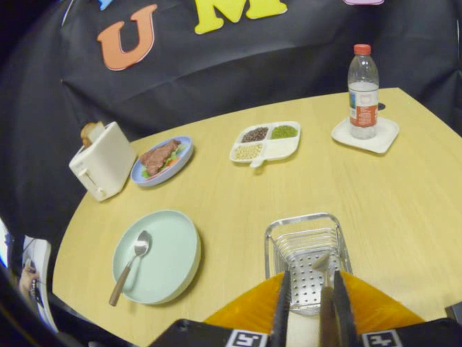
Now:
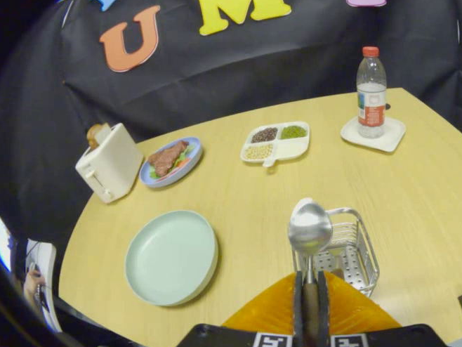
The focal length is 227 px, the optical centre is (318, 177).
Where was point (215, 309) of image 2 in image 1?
[197, 308]
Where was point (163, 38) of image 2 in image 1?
[159, 37]
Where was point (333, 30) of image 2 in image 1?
[329, 29]
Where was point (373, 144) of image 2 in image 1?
[365, 145]
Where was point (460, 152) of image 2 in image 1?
[455, 154]
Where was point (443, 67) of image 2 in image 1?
[441, 67]
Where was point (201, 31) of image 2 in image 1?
[197, 29]
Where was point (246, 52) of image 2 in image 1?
[241, 51]
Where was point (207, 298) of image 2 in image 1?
[189, 297]
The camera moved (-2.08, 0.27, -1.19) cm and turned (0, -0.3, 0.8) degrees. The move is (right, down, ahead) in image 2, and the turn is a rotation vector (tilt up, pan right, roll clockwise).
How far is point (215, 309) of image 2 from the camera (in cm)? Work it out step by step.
Same point in image 1: (197, 308)
Lens distortion: too large to triangulate
Depth by eye ≈ 23.1 cm
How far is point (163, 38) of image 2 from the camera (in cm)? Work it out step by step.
Same point in image 1: (159, 37)
Lens distortion: too large to triangulate
Depth by eye ≈ 52.9 cm
